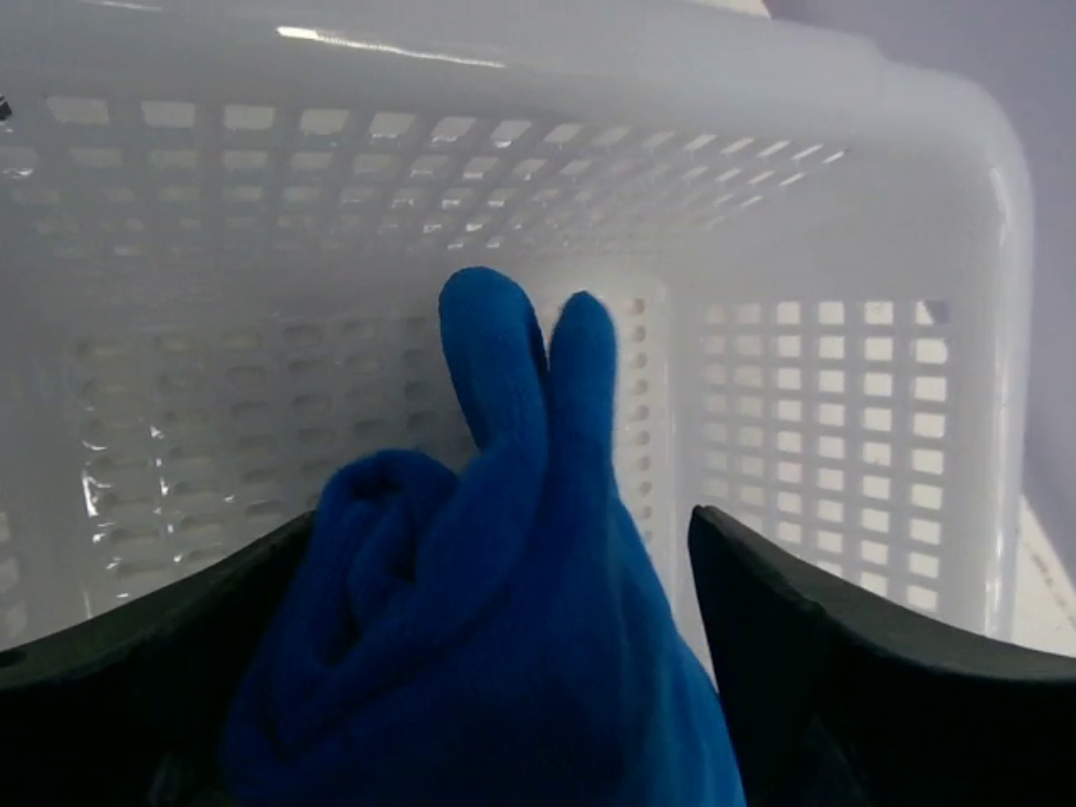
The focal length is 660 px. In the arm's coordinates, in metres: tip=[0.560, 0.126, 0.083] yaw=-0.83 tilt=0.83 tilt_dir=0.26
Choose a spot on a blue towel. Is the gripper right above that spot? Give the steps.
Blue towel: pixel (473, 646)
Spot straight below the gripper: (512, 517)
Gap right in the picture ≈ -0.029 m
Gap up in the picture ≈ -0.001 m
Picture right, in the arm's axes = (cos(yaw), sin(yaw)) = (cos(-0.83), sin(-0.83)) = (0.675, -0.738)
Picture up, in the arm's axes = (-sin(yaw), cos(yaw)) = (0.738, 0.675)
Move = gap right * picture right + gap up * picture up = -0.029 * (0.675, -0.738) + (-0.001) * (0.738, 0.675) = (-0.020, 0.021) m
Goal = tip + move = (0.560, 0.126) + (-0.020, 0.021) = (0.540, 0.147) m
Length of the move = sqrt((-0.020)^2 + 0.021^2) = 0.029 m
Lined up (within 0.02 m)? 0.029 >= 0.02, so no
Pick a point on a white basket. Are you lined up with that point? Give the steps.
White basket: pixel (876, 411)
Spot straight below the gripper: (512, 517)
Gap right in the picture ≈ 0.110 m
Gap up in the picture ≈ 0.020 m
Picture right, in the arm's axes = (cos(yaw), sin(yaw)) = (cos(-0.83), sin(-0.83)) = (0.675, -0.738)
Picture up, in the arm's axes = (-sin(yaw), cos(yaw)) = (0.738, 0.675)
Move = gap right * picture right + gap up * picture up = 0.110 * (0.675, -0.738) + 0.020 * (0.738, 0.675) = (0.089, -0.068) m
Goal = tip + move = (0.560, 0.126) + (0.089, -0.068) = (0.649, 0.058) m
Length of the move = sqrt(0.089^2 + (-0.068)^2) = 0.112 m
Lined up (within 0.02 m)? 0.112 >= 0.02, so no
